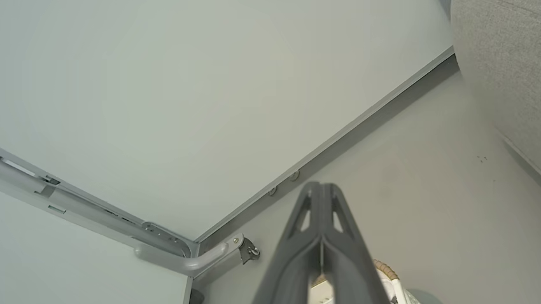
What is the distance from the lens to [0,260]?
0.631 m

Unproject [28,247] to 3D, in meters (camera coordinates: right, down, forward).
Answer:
(-0.494, 0.196, 0.679)

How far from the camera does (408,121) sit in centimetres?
72.6

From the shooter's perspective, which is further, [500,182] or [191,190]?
[191,190]

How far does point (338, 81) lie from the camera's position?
706 millimetres

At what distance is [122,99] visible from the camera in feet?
2.394

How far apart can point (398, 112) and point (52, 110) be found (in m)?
0.801

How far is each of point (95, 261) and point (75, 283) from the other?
0.215 feet

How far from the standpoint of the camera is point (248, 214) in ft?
3.383

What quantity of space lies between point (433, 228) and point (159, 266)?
27.48 inches

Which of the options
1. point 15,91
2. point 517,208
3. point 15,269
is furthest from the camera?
point 15,91

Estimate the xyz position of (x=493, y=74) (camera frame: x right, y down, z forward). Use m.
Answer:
(0.237, -0.084, 0.306)

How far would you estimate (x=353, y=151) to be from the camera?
818 mm

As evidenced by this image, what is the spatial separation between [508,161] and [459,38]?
0.266 meters

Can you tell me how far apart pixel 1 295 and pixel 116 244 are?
0.809 ft

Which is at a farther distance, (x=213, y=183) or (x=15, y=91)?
(x=213, y=183)

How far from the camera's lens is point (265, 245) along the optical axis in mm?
865

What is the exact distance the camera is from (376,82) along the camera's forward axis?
0.708 m

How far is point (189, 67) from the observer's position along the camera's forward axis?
2.262 feet

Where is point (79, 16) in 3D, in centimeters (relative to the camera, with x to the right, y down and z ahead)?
(-35.1, -25.0, 62.5)

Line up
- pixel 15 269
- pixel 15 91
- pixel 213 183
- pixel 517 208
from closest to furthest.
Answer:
pixel 517 208, pixel 15 269, pixel 15 91, pixel 213 183

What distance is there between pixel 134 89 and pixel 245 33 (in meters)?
0.272
